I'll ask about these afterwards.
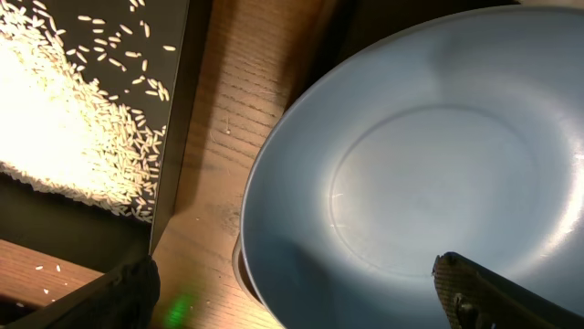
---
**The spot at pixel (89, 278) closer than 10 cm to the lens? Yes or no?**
no

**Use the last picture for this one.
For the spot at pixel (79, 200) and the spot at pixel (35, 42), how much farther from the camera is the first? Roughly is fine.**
4 cm

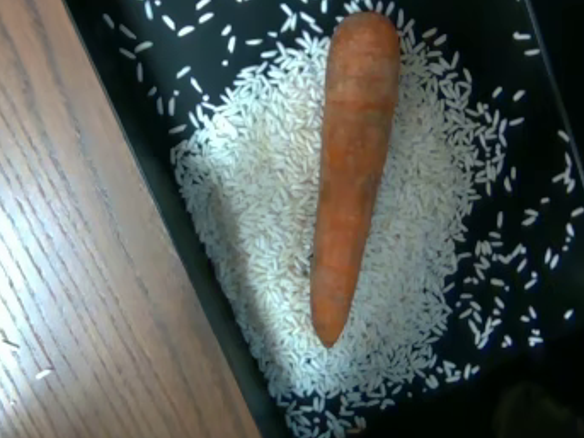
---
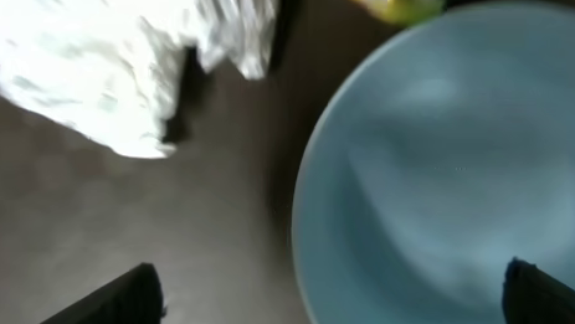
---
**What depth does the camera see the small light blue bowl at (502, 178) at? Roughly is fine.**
15 cm

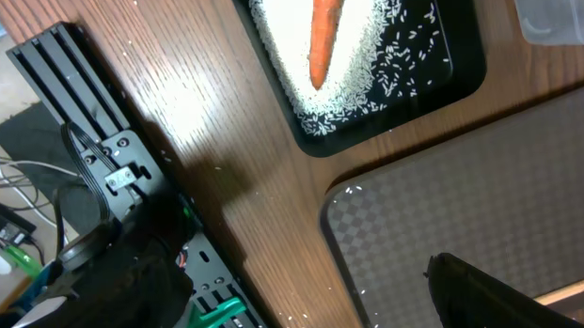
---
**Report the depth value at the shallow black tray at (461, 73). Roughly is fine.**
30 cm

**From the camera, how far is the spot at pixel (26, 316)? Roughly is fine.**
16 cm

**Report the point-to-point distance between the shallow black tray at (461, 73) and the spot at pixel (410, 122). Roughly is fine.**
7 cm

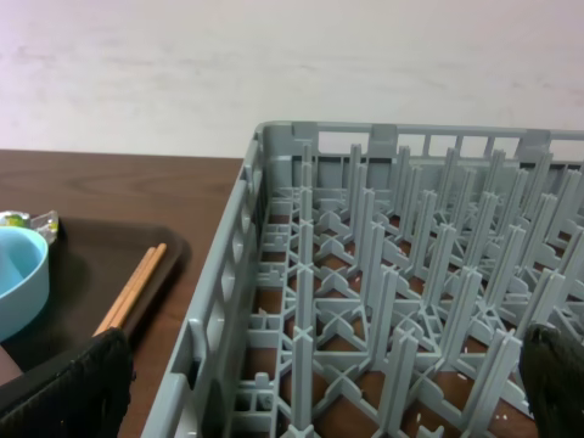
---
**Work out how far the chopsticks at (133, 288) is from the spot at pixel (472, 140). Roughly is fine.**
39 cm

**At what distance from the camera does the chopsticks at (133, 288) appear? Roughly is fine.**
35 cm

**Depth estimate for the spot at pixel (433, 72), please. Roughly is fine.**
53 cm

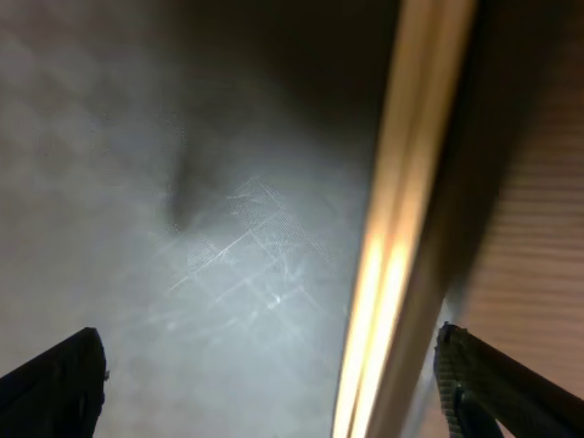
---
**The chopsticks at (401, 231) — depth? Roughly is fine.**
11 cm

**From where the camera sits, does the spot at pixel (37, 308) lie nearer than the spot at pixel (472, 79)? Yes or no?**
no

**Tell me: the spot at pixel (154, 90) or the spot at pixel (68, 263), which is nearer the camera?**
the spot at pixel (154, 90)

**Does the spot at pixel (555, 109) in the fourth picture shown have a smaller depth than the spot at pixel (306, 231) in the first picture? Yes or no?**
no

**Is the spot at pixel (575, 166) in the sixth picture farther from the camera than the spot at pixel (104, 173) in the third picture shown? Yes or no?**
no

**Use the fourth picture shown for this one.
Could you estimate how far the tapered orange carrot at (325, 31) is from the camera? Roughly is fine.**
27 cm

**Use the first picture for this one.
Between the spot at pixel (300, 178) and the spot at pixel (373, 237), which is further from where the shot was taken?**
the spot at pixel (373, 237)

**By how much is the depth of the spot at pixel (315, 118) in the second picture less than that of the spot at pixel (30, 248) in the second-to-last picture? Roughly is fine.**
13 cm

